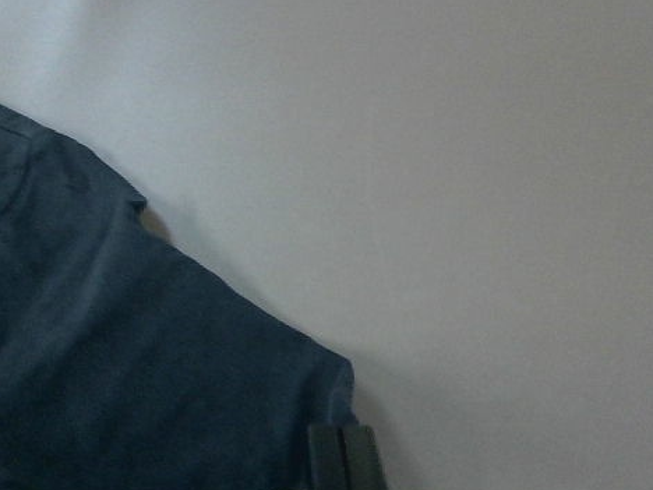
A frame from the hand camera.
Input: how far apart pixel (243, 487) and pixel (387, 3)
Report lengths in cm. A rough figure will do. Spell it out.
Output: Nineteen centimetres.
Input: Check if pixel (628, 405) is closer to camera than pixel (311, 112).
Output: Yes.
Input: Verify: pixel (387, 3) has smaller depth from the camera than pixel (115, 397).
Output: No.
